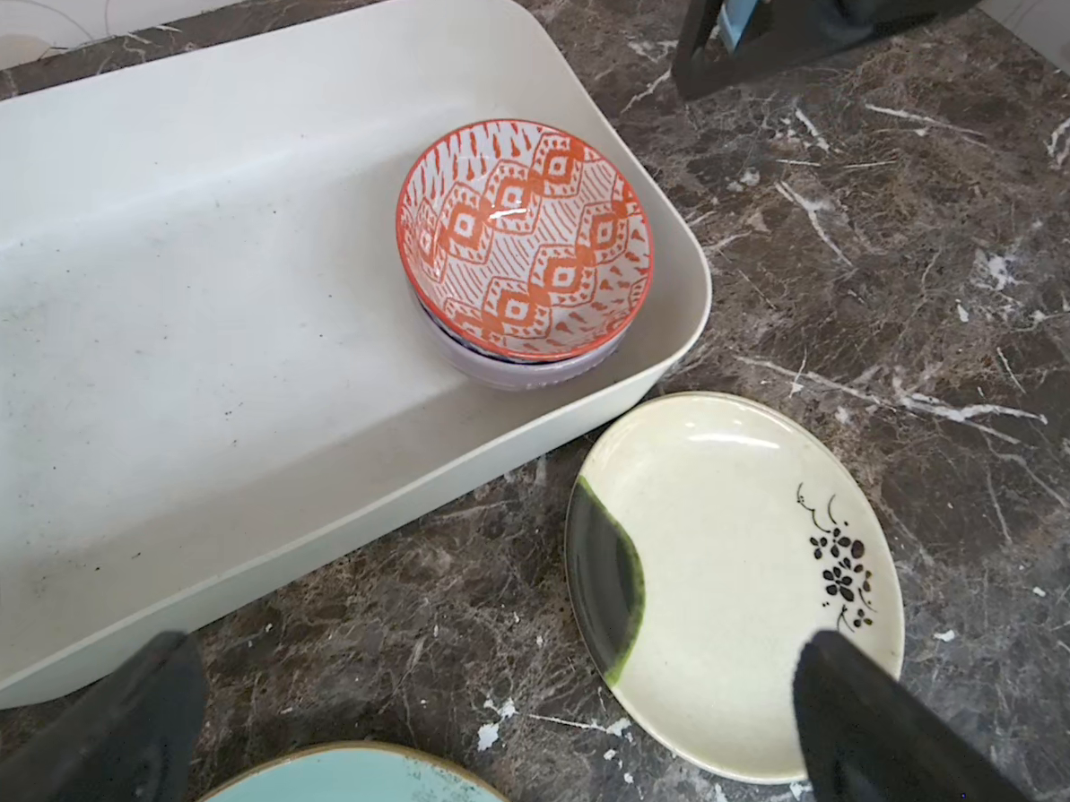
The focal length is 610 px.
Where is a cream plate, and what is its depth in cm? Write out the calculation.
Pixel: (722, 537)
Edges: (618, 697), (837, 461)
Span in the image = √((837 − 618)² + (697 − 461)²) = 322 px
Actual span ≈ 15.1 cm
Distance from the camera = focal length × actual span ÷ span in the image = 610 × 15.1 ÷ 322 = 28.6 cm
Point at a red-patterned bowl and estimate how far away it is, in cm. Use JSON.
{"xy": [525, 242], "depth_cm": 32.2}
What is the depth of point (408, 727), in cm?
25.5
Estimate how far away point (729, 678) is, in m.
0.261
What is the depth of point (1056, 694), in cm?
27.4
